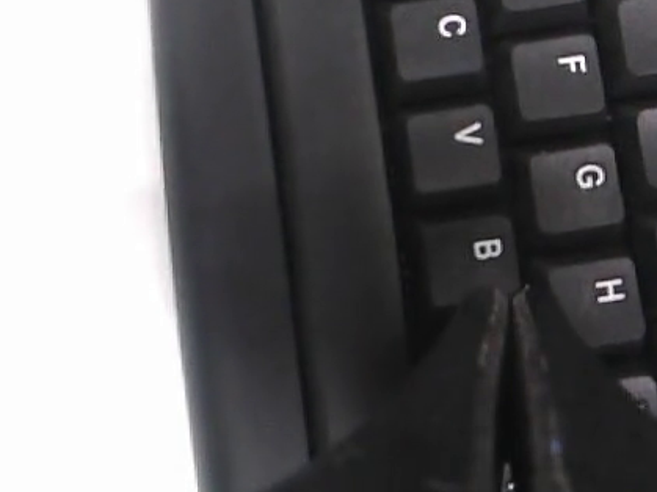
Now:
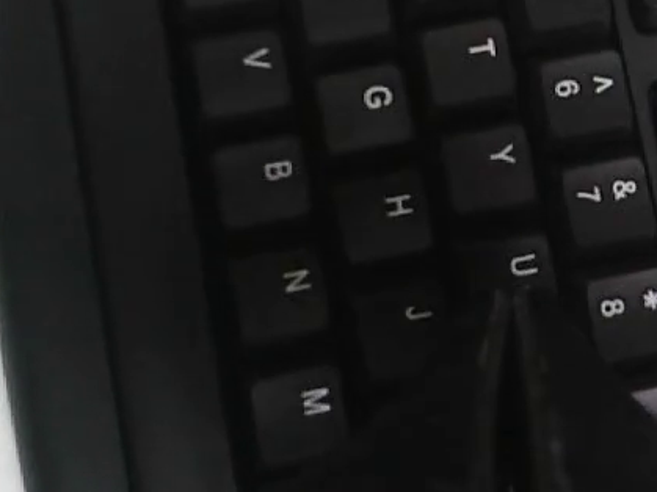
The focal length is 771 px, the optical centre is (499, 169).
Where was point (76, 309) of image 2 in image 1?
[281, 385]
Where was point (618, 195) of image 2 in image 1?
out of view
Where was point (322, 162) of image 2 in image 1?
[531, 242]
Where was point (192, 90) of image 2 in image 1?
[402, 164]
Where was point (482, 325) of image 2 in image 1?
on the gripper
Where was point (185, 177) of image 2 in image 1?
[396, 254]
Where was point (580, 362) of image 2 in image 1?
on the gripper
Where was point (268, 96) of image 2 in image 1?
[480, 173]
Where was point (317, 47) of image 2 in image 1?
[530, 124]
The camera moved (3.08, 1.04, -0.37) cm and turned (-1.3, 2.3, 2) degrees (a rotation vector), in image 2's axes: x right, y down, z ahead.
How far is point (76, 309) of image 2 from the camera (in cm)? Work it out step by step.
Match in image 1: (281, 385)
Lens distortion: small
Corrected for the turn = (281, 385) rotated by (1.3, -2.3, -2) degrees = (256, 377)
Disparity in x = 256 − 76 = 180 px
Pixels from centre = 256 − 499 = -243 px
Depth = (focal length × move right − pixels from centre × move ahead) / disparity = (771 × 3.08 − (-243) × (-0.37)) / 180 = (2374.68 − 89.91) / 180 = 2284.77 / 180 = 12.7 cm
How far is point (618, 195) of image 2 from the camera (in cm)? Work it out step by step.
Match in image 1: out of view, so can't triangulate
Depth ≈ 13.2 cm
